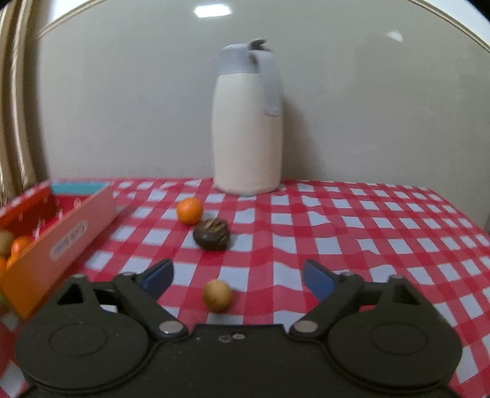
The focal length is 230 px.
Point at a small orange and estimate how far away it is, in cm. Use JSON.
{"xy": [189, 209], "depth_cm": 30.0}
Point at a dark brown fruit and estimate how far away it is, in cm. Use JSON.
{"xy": [211, 232], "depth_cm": 25.5}
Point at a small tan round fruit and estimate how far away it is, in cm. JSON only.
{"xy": [216, 293], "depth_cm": 17.7}
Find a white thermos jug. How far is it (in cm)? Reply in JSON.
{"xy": [247, 104], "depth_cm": 33.0}
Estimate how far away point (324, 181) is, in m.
0.463
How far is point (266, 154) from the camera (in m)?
0.373
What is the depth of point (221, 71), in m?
0.334
